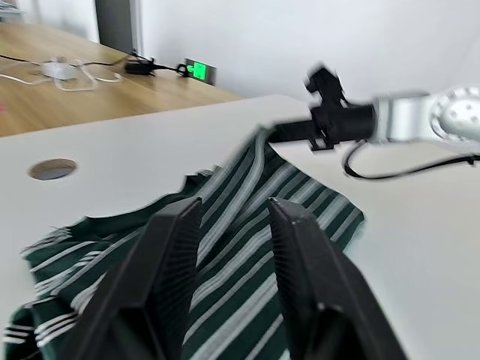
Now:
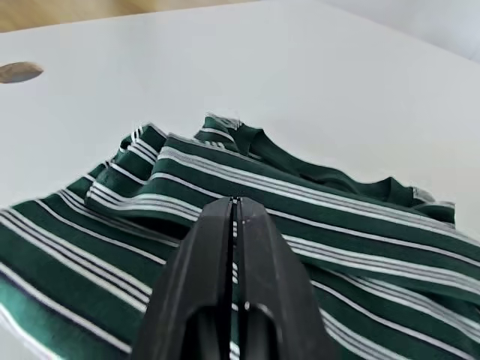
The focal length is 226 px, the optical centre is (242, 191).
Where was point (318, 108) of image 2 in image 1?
hidden
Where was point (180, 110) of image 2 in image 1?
hidden
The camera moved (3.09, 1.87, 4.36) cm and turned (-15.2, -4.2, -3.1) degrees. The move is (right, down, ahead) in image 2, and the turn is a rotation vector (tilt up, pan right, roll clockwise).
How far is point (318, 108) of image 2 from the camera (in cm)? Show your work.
In image 1: hidden, so can't triangulate
Depth ≈ 29.0 cm
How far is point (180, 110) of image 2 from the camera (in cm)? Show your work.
In image 1: hidden, so can't triangulate
Depth ≈ 23.9 cm
